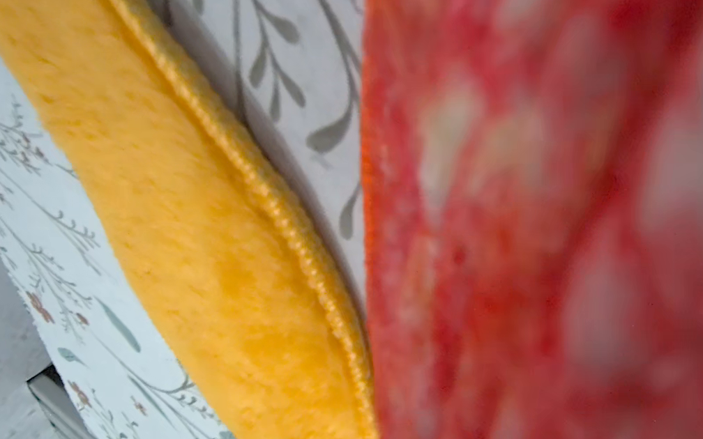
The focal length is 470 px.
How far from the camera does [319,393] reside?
108mm

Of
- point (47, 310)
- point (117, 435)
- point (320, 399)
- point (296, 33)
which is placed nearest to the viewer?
point (296, 33)

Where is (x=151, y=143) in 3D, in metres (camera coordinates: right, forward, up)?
(-0.039, 0.105, 0.014)

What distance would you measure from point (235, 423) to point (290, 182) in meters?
0.083

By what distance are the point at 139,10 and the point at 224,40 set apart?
0.60 inches

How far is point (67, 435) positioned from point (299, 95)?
409 mm

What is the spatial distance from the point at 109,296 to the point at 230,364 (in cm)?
8.4

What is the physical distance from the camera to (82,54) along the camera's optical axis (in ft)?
0.351

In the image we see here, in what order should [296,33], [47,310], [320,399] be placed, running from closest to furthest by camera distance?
[296,33] → [320,399] → [47,310]

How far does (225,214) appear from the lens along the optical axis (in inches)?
3.87

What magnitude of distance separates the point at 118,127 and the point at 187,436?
144mm

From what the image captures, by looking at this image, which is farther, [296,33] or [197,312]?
[197,312]

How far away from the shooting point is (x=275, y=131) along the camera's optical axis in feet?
0.297

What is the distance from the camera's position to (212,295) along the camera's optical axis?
118 mm

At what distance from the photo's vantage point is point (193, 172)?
0.099 metres

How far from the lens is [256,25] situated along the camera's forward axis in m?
0.083

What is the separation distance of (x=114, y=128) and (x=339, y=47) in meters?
0.061

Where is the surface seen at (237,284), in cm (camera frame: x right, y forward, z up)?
(-2.4, 10.8, -1.4)

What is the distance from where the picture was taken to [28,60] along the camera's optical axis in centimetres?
12.2

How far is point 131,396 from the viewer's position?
0.779 ft

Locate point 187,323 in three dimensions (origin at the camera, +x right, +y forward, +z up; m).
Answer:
(-0.042, 0.134, -0.026)

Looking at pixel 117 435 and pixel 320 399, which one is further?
pixel 117 435

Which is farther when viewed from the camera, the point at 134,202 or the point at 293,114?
the point at 134,202
